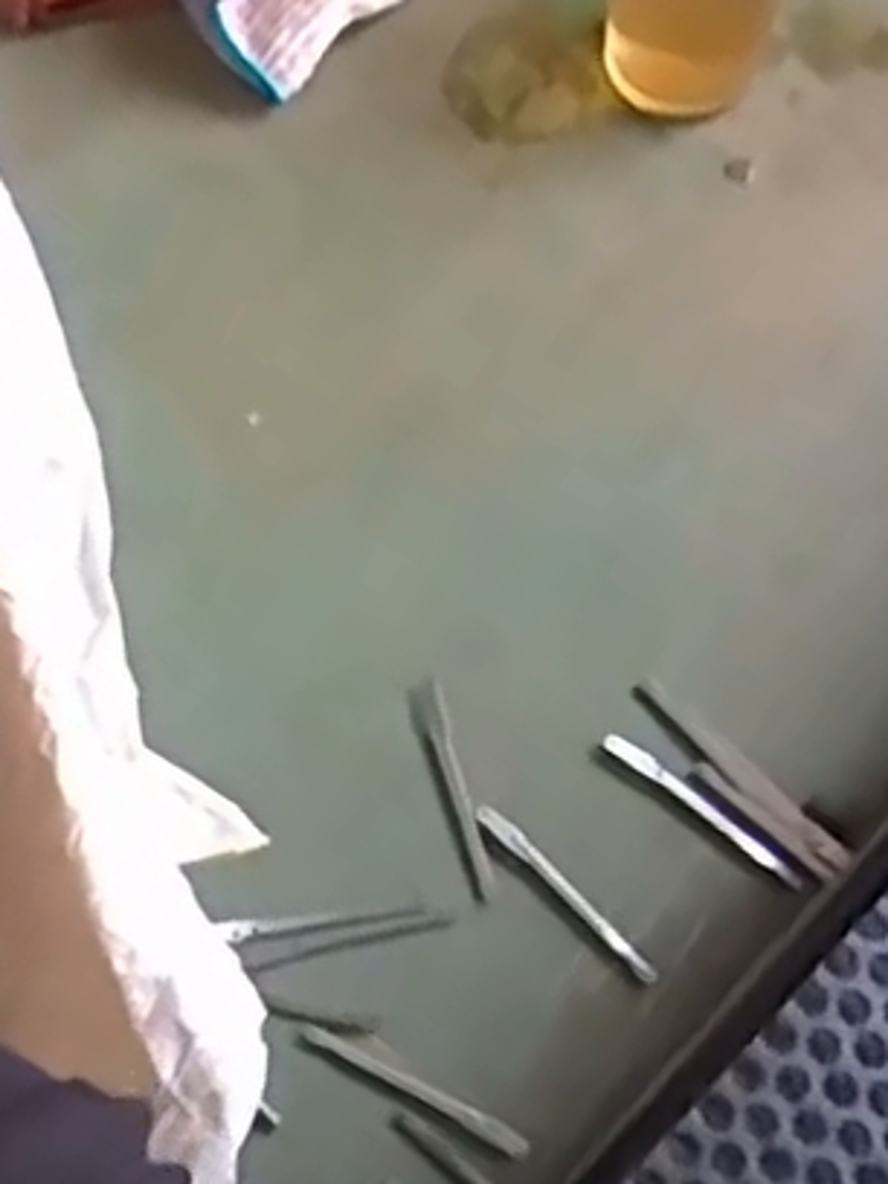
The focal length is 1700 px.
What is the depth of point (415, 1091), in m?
0.46
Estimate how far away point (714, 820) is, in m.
0.48
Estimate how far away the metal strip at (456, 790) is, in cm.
49.5
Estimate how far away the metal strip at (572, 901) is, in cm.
48.1
